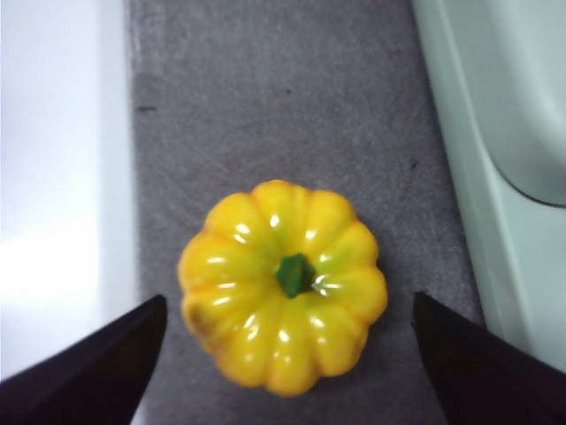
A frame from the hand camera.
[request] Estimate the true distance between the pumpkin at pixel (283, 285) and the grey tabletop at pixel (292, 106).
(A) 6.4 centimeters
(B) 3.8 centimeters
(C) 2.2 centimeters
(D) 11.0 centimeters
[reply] (D) 11.0 centimeters
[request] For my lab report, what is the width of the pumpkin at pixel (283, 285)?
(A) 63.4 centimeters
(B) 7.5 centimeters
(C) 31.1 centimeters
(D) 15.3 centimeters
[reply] (B) 7.5 centimeters
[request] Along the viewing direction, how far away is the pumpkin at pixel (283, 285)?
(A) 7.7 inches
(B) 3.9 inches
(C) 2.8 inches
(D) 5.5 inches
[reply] (D) 5.5 inches
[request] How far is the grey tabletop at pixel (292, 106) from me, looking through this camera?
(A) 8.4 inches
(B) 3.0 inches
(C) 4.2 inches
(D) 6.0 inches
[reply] (A) 8.4 inches
